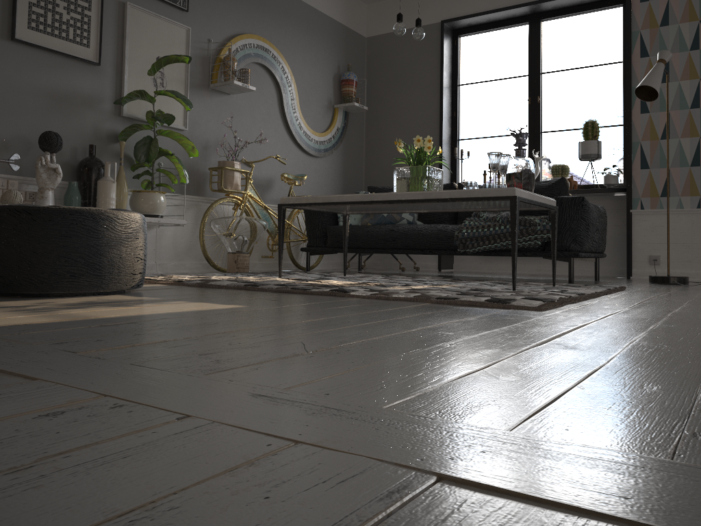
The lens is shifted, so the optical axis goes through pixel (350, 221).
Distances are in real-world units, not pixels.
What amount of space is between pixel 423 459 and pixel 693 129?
17.6ft

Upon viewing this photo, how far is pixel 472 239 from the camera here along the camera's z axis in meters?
4.20

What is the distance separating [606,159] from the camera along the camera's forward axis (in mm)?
34566

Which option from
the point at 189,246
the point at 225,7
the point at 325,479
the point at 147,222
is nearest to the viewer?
the point at 325,479

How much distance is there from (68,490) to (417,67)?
6.39m

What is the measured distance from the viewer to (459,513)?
455 millimetres

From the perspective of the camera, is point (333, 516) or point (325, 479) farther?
point (325, 479)

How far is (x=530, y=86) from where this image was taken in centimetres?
602

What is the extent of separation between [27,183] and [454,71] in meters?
4.40

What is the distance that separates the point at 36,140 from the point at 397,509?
3840 mm

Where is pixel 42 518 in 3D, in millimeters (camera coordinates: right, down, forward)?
(-219, 212, 431)

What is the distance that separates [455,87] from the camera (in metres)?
6.47

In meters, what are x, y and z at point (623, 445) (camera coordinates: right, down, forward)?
(0.28, 0.23, 0.62)

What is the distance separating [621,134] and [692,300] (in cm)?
3472

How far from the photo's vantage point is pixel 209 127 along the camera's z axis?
16.0 ft

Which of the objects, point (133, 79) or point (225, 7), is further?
point (225, 7)

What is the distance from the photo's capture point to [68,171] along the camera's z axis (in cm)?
386

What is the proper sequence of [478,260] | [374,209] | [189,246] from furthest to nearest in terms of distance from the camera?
[478,260] > [189,246] > [374,209]

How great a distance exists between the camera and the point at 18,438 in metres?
0.61

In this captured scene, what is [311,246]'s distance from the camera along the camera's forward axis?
5.10m

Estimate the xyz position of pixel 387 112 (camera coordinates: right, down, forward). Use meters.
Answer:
(0.41, -1.20, 6.69)

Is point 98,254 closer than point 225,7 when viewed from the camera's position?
Yes

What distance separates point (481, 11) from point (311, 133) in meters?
2.14
